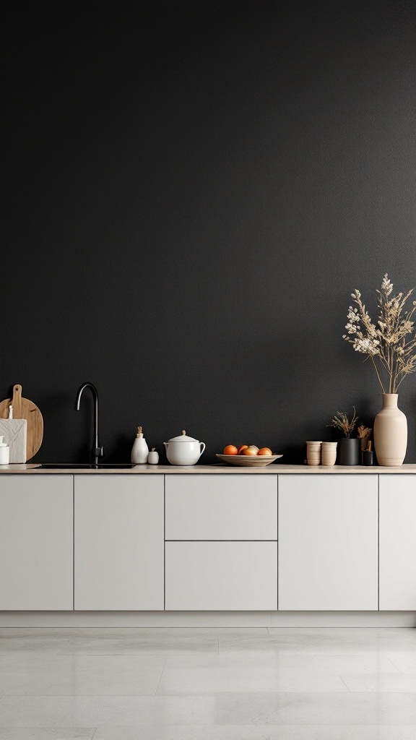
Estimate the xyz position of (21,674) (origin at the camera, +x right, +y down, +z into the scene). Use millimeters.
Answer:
(-782, 1276, 2902)

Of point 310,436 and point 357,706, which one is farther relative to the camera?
point 310,436

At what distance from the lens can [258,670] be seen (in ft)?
9.62

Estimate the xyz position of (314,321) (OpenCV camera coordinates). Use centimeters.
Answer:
(62, -28, 400)

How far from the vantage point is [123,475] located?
11.4 ft

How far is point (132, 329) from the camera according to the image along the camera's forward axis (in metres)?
3.98

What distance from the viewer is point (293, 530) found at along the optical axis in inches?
137

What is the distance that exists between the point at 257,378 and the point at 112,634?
157cm

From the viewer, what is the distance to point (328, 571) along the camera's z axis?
11.3 feet

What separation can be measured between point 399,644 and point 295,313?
1.82m

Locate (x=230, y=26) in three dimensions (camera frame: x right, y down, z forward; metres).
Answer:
(0.13, -2.00, 4.04)

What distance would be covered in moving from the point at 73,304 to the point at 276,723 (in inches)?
96.8

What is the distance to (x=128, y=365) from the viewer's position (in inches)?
156

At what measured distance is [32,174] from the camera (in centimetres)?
402

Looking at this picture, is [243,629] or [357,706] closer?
[357,706]

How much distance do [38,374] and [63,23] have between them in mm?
2053

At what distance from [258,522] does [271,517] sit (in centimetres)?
7

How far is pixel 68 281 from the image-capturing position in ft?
13.1

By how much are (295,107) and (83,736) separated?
3372 millimetres

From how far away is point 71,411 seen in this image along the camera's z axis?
3969 mm

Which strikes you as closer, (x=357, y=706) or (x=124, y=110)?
(x=357, y=706)
